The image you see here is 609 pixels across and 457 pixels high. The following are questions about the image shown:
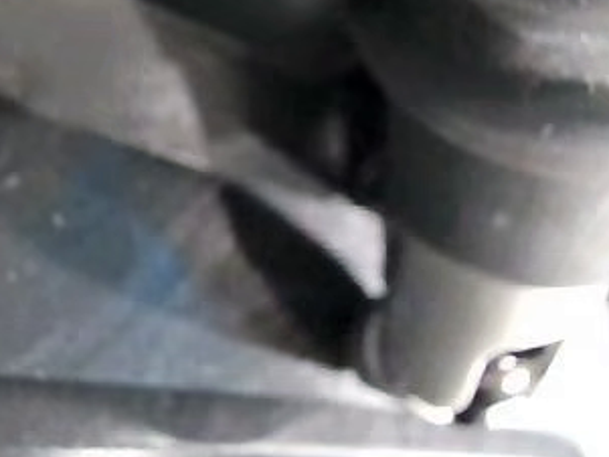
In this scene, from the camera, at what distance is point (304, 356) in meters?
0.12

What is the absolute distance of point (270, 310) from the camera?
112 millimetres

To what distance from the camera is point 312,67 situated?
116mm

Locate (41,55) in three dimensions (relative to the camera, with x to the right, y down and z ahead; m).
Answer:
(-0.044, -0.029, 0.096)

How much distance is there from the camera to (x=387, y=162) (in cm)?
8.3

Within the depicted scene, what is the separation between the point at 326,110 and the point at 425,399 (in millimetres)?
54

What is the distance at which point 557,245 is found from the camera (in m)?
0.07

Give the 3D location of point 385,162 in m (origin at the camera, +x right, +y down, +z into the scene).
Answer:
(0.011, -0.009, 0.084)

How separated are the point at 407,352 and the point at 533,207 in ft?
0.11

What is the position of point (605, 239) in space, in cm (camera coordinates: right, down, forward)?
(3.3, 0.1, 7.3)

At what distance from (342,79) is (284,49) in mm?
14

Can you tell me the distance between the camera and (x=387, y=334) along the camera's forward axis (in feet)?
0.32

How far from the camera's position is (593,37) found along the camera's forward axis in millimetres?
62

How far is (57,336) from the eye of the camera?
9.2 centimetres

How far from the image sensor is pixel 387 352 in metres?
0.10
